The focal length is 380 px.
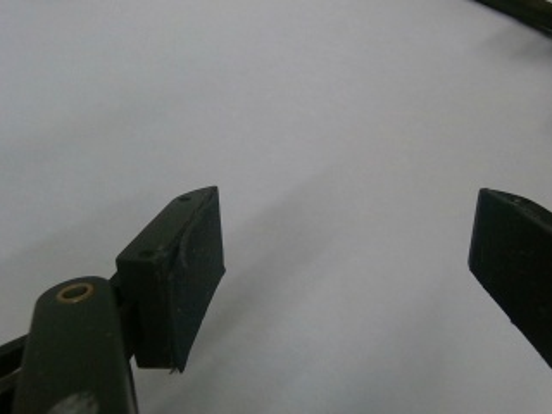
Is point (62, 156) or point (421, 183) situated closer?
point (62, 156)

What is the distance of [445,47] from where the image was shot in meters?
0.267

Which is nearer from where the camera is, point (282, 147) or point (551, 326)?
point (551, 326)

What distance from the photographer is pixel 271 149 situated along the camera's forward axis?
0.181 m

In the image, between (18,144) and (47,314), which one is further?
(18,144)

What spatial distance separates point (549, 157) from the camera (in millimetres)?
239

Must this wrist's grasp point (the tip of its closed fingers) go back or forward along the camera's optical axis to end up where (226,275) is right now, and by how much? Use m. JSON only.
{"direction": "forward", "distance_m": 0.037}

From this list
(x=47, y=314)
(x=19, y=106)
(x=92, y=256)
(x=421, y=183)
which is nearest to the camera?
(x=47, y=314)

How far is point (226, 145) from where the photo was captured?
17.6 cm

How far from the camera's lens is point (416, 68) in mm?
245

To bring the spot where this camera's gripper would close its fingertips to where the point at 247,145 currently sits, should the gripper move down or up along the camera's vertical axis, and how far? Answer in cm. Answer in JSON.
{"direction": "up", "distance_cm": 3.1}

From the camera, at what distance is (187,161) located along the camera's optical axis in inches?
6.57

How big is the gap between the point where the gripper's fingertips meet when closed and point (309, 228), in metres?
0.057

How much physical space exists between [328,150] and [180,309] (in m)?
0.133

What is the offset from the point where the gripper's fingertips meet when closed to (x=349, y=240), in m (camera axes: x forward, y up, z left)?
(0.058, -0.013, -0.014)

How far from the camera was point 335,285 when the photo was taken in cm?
15.7

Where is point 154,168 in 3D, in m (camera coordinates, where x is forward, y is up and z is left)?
(0.161, 0.016, 0.050)

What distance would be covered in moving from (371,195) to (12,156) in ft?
0.495

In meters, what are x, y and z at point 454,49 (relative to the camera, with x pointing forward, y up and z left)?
(0.270, 0.119, -0.135)

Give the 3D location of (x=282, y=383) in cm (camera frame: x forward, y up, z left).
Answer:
(13.4, -6.3, -0.2)

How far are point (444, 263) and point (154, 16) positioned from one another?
0.196m

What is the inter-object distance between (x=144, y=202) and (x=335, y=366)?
9.8cm

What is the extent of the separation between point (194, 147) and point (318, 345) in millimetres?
100

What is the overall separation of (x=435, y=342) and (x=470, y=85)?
0.188m

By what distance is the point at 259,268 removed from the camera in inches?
5.98

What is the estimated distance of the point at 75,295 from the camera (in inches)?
2.72

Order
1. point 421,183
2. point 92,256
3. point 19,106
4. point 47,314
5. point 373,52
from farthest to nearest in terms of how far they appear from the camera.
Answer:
point 373,52 > point 421,183 > point 19,106 > point 92,256 > point 47,314
